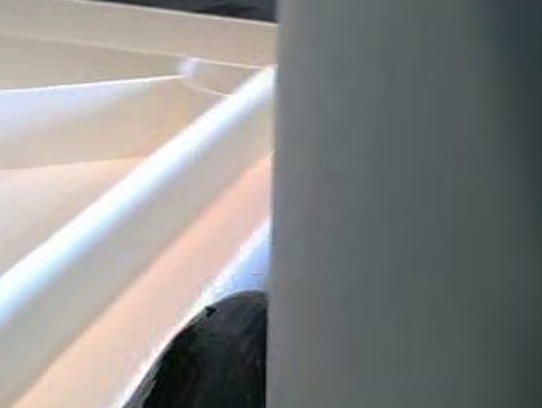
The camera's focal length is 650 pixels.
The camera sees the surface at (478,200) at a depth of 1.9 inches.
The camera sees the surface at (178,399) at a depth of 2.6 inches.
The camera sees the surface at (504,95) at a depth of 1.8 inches.
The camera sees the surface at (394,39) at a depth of 2.0 inches.
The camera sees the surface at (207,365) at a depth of 2.8 inches.
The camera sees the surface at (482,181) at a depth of 1.9 inches.
